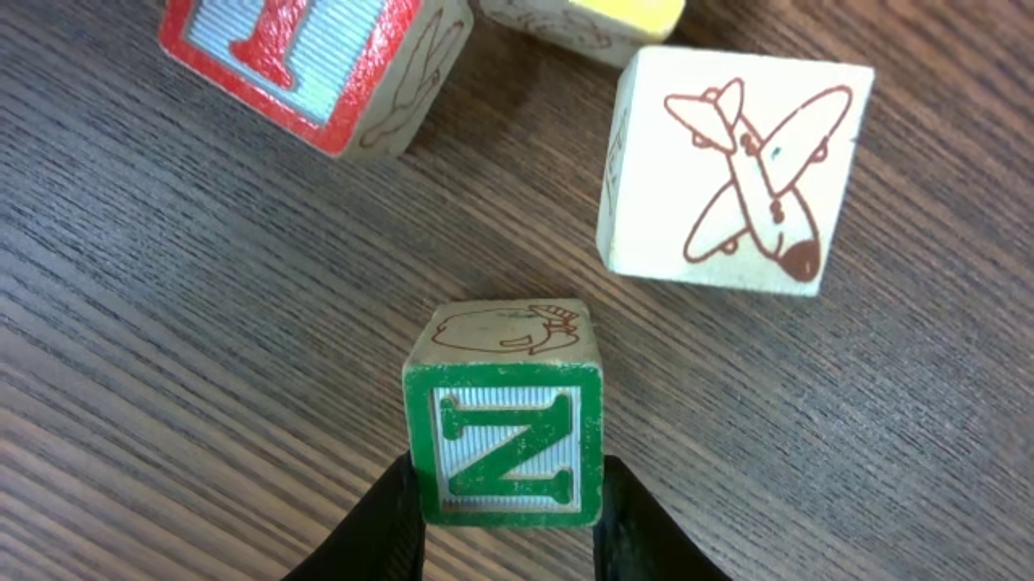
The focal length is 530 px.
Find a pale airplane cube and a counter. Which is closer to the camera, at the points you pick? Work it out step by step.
Pale airplane cube: pixel (731, 162), depth: about 6.8 cm
Counter: pixel (193, 355), depth: about 11.8 cm
Compare the depths: 6.8 < 11.8
Answer: pale airplane cube
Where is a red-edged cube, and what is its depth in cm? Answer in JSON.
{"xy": [291, 47], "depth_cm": 7.0}
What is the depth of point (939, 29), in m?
0.089
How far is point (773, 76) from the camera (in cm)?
6.5
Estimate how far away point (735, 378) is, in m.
0.108
